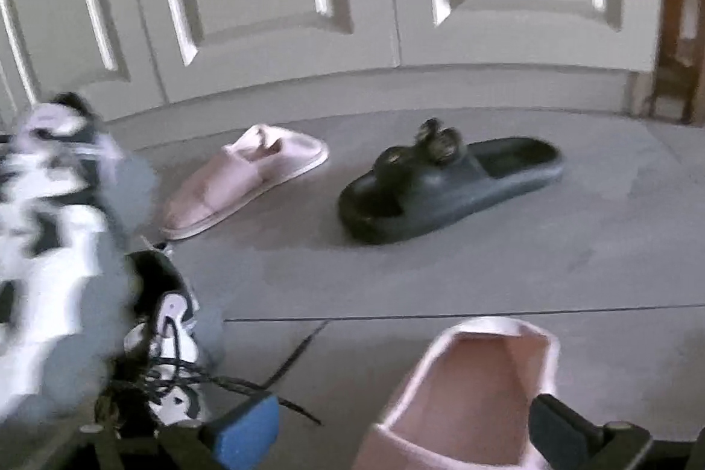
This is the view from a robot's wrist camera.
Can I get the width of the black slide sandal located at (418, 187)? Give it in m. 0.102 meters.
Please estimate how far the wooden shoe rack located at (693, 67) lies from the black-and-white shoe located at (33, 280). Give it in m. 0.819 meters.
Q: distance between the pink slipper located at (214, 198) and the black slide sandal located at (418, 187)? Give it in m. 0.235 meters.
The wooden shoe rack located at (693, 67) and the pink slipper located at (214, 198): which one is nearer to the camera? The pink slipper.
